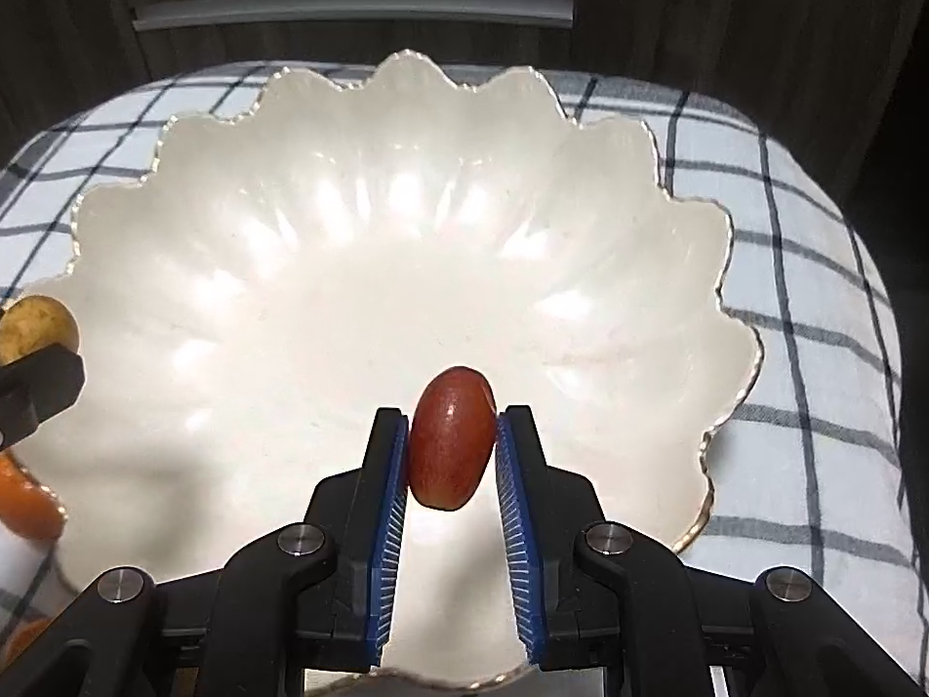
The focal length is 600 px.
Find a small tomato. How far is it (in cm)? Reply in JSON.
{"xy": [451, 452], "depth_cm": 11.3}
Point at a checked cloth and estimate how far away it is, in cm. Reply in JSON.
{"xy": [786, 216], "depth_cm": 30.2}
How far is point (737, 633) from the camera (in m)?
0.061
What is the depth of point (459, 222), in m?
0.300
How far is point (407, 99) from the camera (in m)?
0.301
